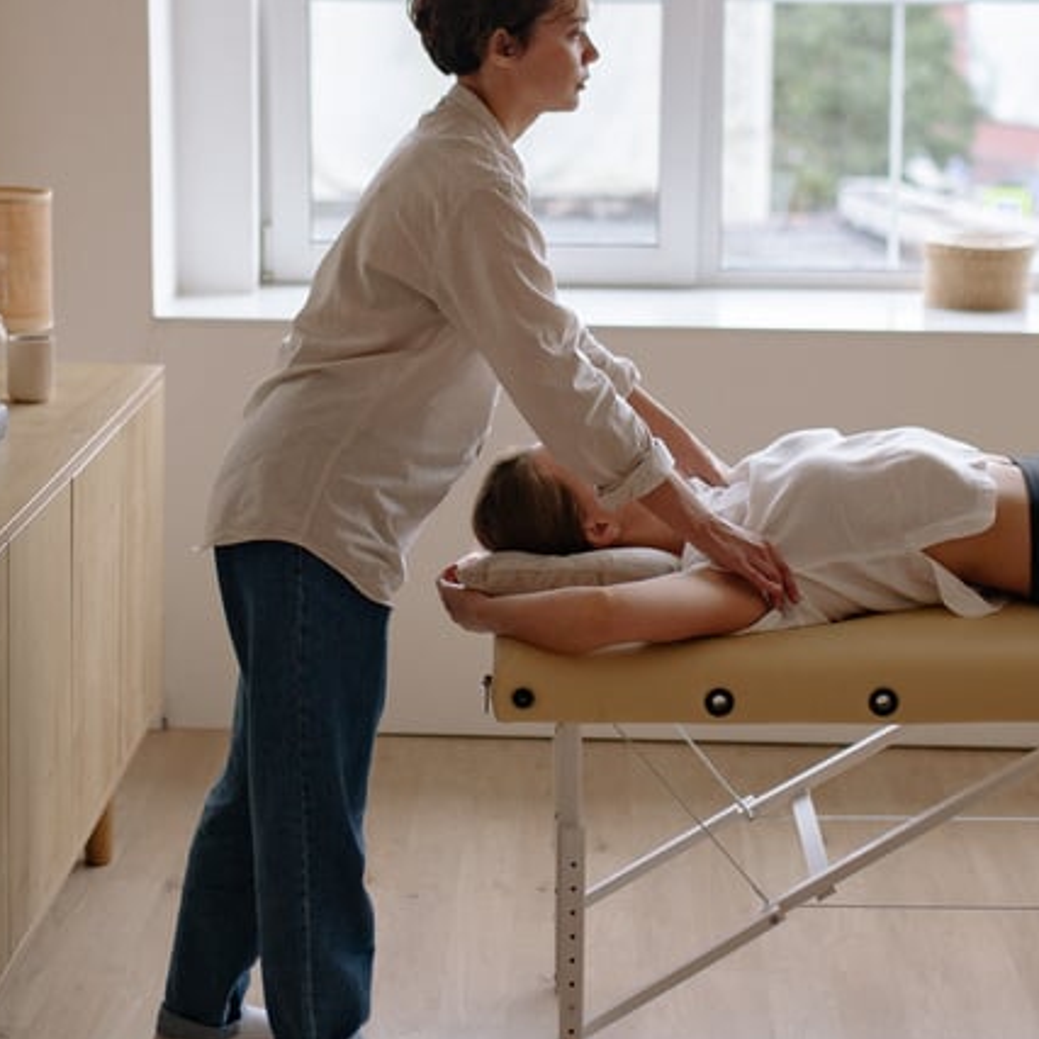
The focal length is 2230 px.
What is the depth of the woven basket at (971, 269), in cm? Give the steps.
Opposite edges: (923, 273), (1031, 273)
Actual span ≈ 19.2 cm
Span in pixels = 1031 - 923 = 108 px
Depth = focal length × actual span / span in pixels = 2230 × 19.2 / 108 = 396.4 cm
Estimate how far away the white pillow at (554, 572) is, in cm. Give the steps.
Opposite edges: (456, 574), (682, 569)
Actual span ≈ 26.3 cm
Span in pixels = √((682 - 456)² + (574 - 569)²) = 226 px
Depth = focal length × actual span / span in pixels = 2230 × 26.3 / 226 = 259.5 cm
